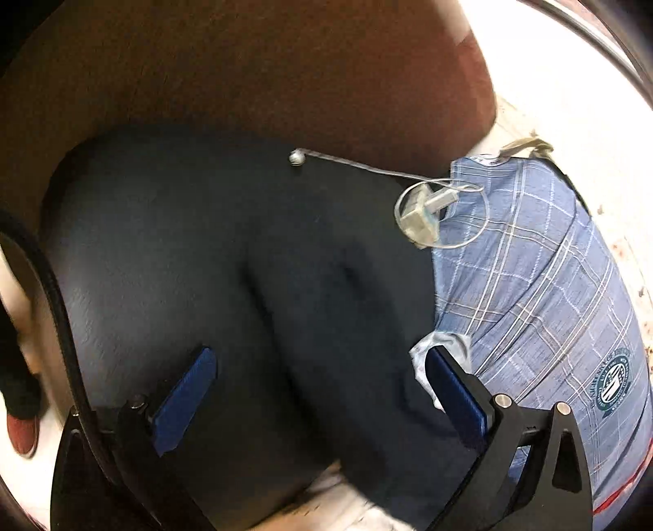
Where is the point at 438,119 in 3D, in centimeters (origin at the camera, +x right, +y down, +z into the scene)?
(18.7, -24.7, 33.1)

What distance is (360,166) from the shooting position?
34.0 centimetres

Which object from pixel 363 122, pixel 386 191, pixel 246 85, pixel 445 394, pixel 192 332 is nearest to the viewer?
pixel 445 394

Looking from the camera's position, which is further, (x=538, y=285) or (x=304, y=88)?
(x=538, y=285)

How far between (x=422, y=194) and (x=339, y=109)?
7.93 inches

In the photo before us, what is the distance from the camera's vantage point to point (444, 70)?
243mm

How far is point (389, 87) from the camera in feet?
0.811

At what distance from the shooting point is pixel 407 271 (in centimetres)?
34.8

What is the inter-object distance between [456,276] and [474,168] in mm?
237

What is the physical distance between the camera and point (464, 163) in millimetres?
433

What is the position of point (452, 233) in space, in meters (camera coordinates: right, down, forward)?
(0.227, -0.068, 0.406)

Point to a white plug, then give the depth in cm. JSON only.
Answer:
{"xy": [420, 223], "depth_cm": 36.6}

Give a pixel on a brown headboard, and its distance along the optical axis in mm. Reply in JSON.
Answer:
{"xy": [286, 73], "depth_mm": 187}

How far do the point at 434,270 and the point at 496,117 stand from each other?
0.451 metres

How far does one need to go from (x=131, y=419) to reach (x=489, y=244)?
1.576 ft

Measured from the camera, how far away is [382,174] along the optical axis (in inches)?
14.87

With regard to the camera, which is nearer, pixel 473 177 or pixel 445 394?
pixel 445 394

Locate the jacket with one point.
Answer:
[333, 320]

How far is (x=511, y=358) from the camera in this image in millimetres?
330

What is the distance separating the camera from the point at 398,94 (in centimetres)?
26.2
